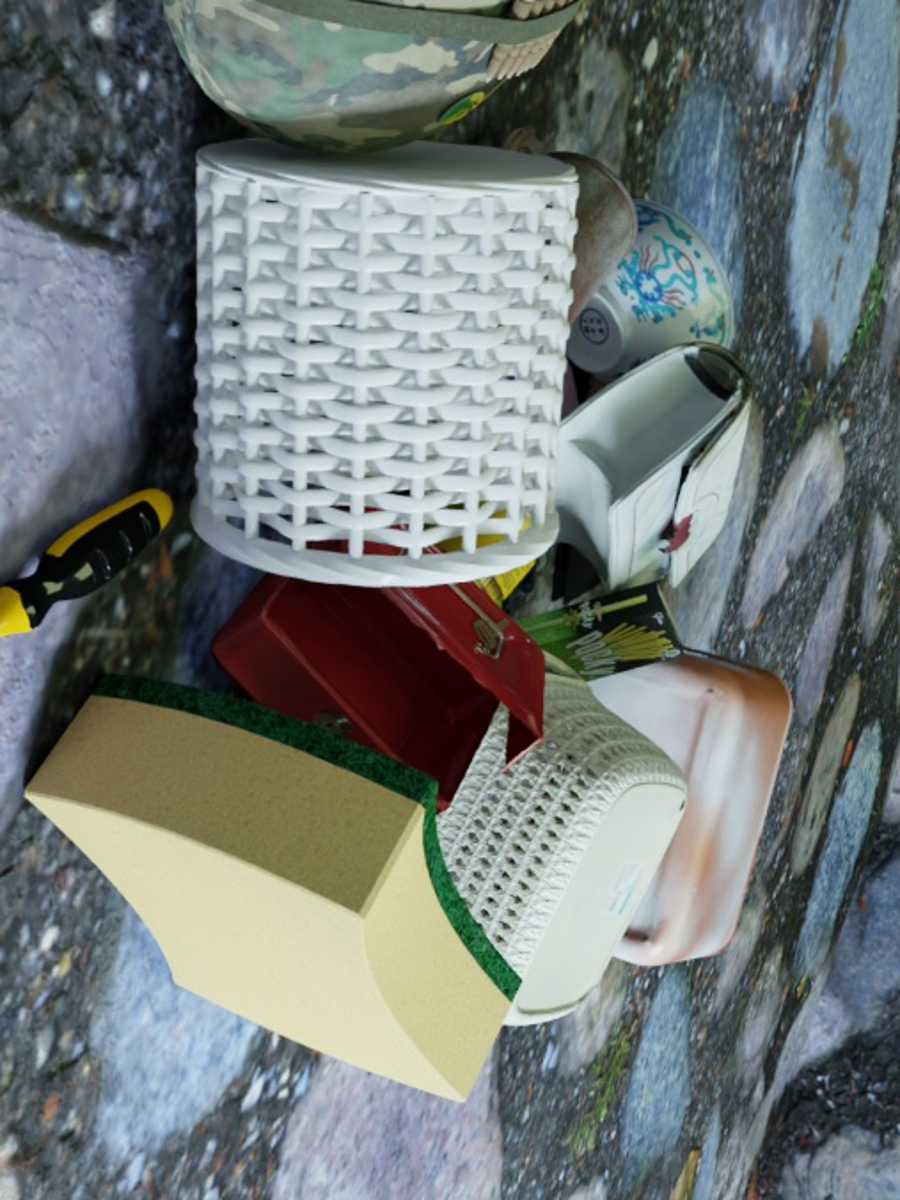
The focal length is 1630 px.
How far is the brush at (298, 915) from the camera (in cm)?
84.7
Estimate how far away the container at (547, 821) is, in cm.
113.8
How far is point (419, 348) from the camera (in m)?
0.983
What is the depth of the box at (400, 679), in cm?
91.1
